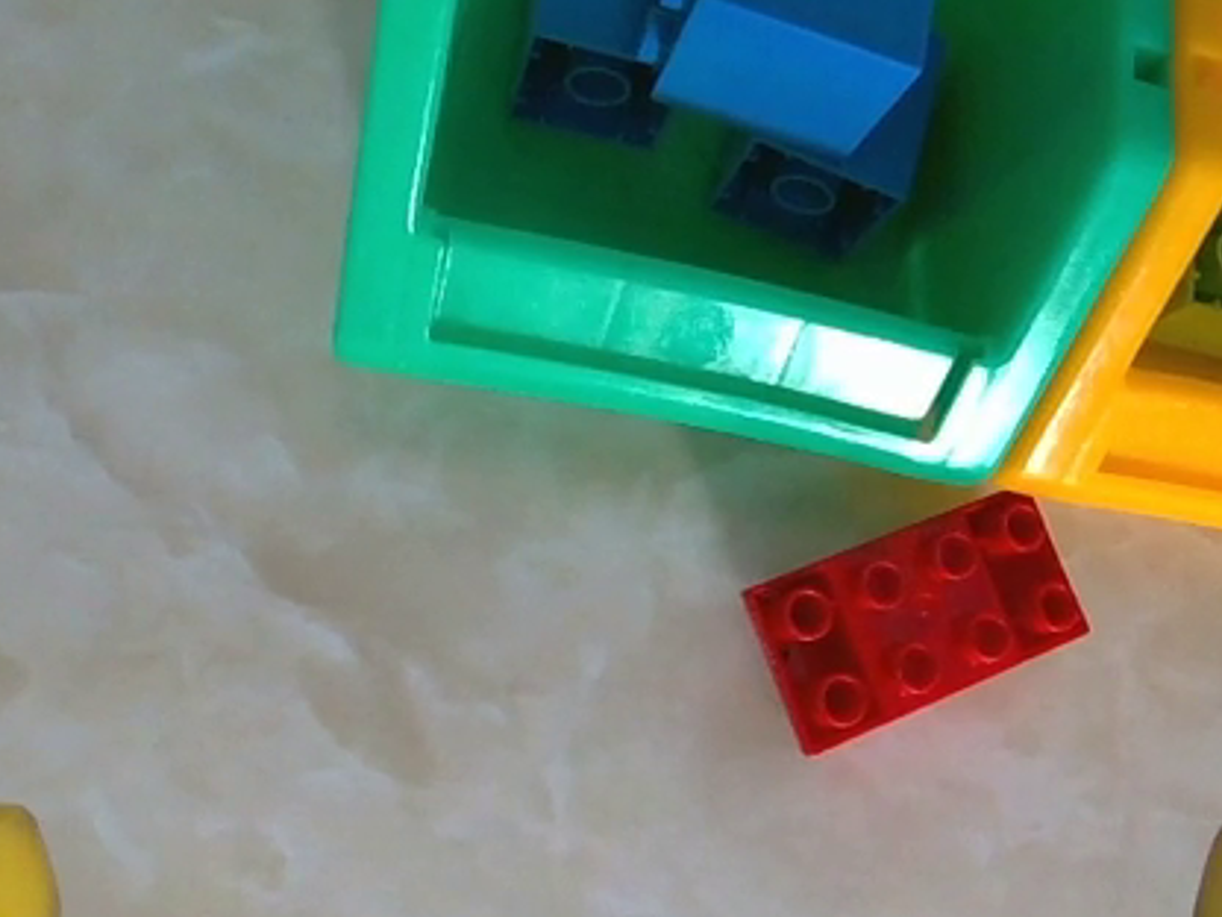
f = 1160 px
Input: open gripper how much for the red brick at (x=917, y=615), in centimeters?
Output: roughly 3 centimeters
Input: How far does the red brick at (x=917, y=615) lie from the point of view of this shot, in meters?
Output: About 0.21 meters from the camera.
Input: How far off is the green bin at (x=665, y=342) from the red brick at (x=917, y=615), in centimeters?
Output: Best guess: 7 centimeters.
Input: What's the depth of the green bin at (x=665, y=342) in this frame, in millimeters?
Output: Estimated at 196 millimeters.
